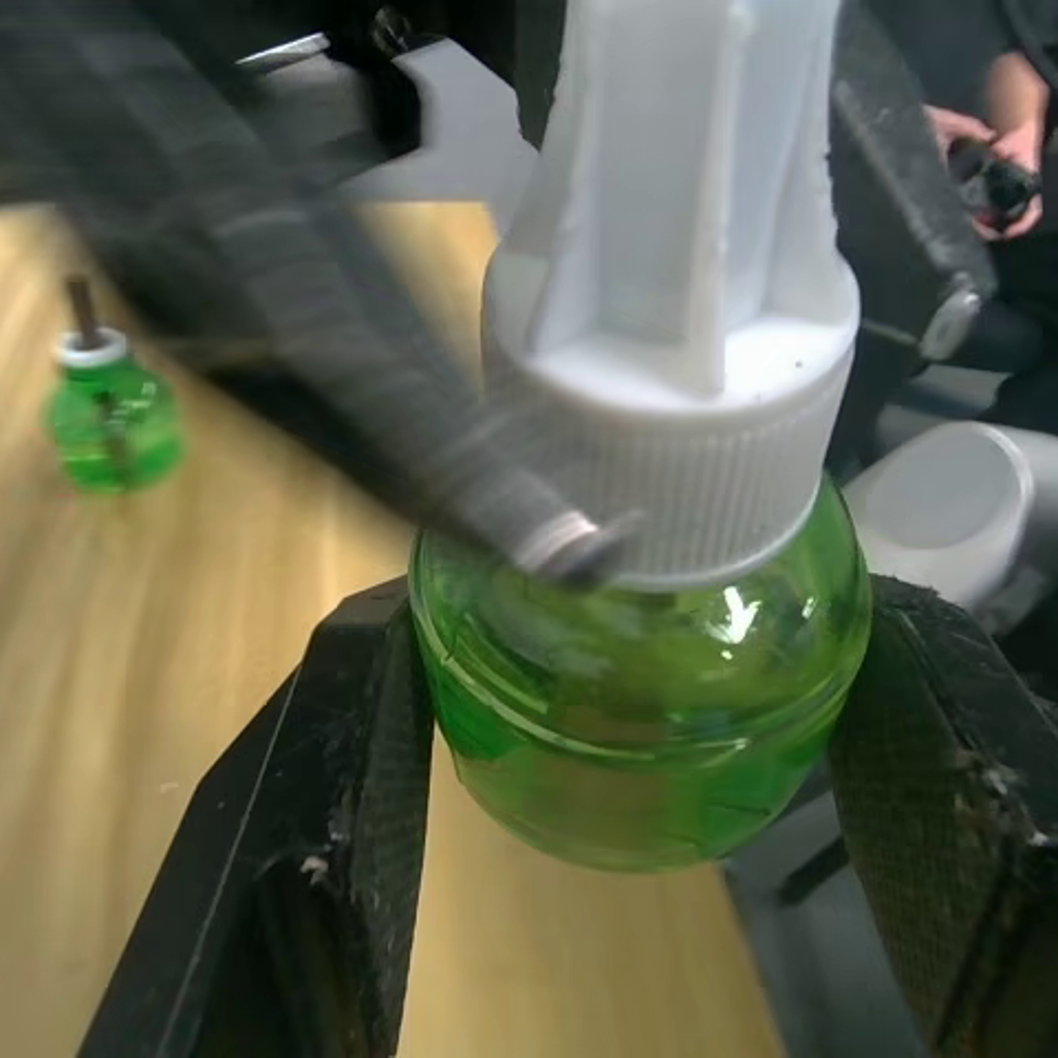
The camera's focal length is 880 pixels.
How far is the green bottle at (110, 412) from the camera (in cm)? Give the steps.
Actual size ≈ 6.8 cm
Edge pixels: (72, 308), (138, 486)
Size in pixels = √((138 − 72)² + (486 − 308)²) = 190 px
Distance = focal length × actual size / size in pixels = 880 × 6.8 / 190 = 31.5 cm
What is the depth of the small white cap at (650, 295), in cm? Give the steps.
Actual size ≈ 2.5 cm
Edge pixels: (486, 295), (856, 295)
Size in pixels = 856 − 486 = 370 px
Distance = focal length × actual size / size in pixels = 880 × 2.5 / 370 = 5.9 cm
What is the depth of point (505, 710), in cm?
7.2
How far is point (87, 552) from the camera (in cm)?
30.6
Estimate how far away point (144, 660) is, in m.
0.271
